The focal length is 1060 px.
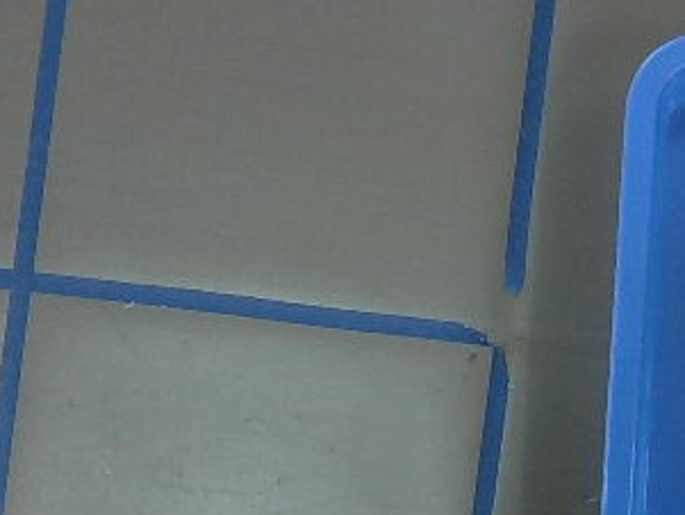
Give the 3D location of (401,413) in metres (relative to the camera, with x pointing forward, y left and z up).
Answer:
(0.520, -0.029, -0.077)

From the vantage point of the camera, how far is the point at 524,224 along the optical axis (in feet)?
1.71

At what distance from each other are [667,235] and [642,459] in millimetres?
111

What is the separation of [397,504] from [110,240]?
0.19 m

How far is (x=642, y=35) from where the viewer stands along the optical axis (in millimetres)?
522

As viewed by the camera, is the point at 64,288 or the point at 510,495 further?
the point at 64,288

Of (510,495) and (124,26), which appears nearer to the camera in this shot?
(510,495)

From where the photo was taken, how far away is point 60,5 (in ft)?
1.83

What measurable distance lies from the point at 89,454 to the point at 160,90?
184mm

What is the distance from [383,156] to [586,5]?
12.5 cm

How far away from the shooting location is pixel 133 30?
552 millimetres

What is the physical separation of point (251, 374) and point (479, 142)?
0.530 ft

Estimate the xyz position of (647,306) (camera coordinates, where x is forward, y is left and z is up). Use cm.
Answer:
(50.7, -15.0, -2.4)

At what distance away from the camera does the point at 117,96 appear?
0.55m

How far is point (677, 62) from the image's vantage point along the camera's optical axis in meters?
0.49

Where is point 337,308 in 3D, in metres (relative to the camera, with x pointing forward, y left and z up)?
(0.528, 0.002, -0.026)

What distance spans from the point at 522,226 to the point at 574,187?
0.106ft

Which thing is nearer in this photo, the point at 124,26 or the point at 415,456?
the point at 415,456

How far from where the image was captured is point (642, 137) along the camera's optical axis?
0.49 meters

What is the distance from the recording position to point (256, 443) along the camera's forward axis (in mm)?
527

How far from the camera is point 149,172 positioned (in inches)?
21.47
